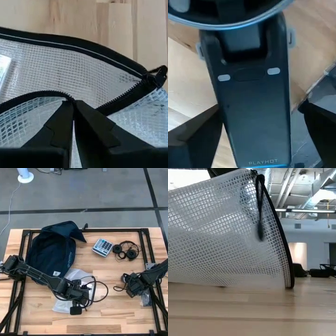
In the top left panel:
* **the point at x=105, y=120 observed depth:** 81 millimetres
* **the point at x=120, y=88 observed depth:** 241 millimetres
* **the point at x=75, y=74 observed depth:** 231 millimetres
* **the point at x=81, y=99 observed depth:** 232 millimetres
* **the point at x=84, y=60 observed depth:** 233 millimetres
